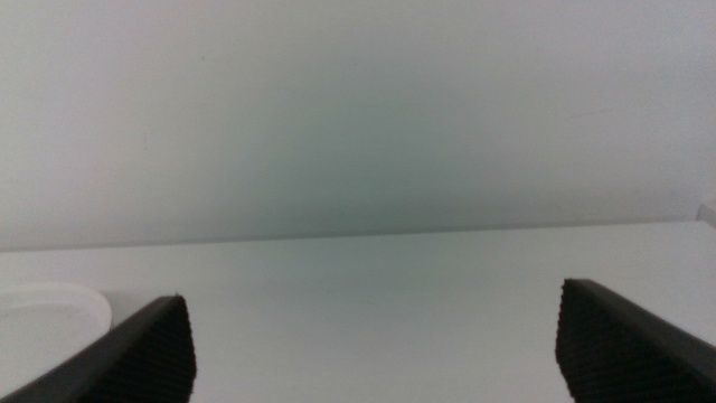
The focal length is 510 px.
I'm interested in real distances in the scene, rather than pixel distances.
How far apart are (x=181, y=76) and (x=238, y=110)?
7.3cm

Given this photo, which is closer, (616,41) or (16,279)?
(16,279)

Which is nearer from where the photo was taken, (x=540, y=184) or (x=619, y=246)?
(x=619, y=246)

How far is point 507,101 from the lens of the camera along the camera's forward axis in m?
0.619

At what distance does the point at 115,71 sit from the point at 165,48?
0.063 m

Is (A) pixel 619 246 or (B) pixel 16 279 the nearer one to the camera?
(B) pixel 16 279

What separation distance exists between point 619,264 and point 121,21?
1.971ft

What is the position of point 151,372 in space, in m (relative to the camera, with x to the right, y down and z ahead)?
(-0.040, 0.033, 0.099)

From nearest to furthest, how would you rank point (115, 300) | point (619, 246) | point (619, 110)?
point (115, 300) < point (619, 246) < point (619, 110)

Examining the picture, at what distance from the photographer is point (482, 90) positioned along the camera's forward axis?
0.611 m

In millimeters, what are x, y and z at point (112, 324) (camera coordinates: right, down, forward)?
(-209, 105, 432)

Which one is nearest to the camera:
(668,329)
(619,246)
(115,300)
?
(668,329)

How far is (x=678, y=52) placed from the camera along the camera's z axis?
60.8cm

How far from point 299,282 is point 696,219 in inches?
22.62

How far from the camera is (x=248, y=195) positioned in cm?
65.5

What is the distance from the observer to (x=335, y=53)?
0.583 m

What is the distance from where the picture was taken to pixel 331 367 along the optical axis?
1.296 ft

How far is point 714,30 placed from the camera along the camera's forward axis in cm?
59.8

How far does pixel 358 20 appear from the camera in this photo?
22.41 inches

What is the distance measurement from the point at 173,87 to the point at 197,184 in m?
0.123

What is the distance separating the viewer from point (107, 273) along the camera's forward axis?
1.635ft

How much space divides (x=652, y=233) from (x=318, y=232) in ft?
1.382

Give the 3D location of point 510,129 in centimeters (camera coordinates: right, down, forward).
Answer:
(19.1, -8.9, 63.7)
